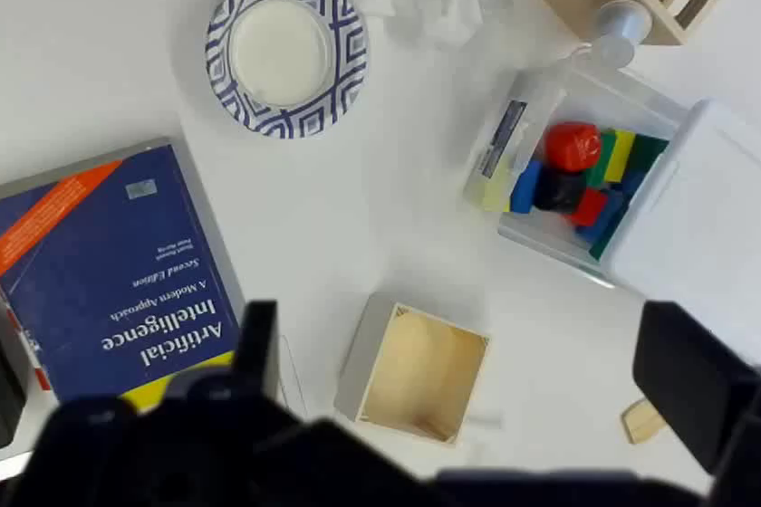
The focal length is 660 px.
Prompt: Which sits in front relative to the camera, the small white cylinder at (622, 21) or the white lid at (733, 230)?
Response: The small white cylinder.

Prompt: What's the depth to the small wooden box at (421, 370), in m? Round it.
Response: 0.80 m.

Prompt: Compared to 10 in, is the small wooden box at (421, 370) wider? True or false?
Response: False.

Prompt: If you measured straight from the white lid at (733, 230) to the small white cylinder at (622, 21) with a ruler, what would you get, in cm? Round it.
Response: 29 cm.

